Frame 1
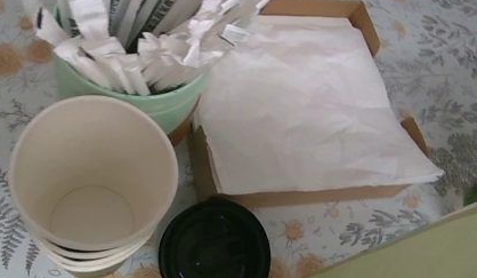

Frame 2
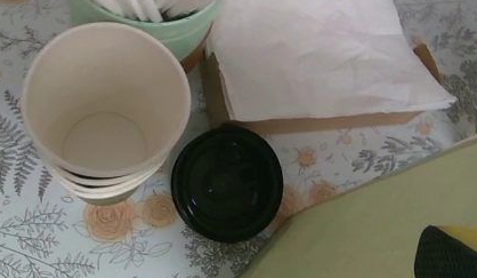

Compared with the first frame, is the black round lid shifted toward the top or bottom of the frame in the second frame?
Top.

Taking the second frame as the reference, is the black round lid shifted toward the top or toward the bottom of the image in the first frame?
Toward the bottom.

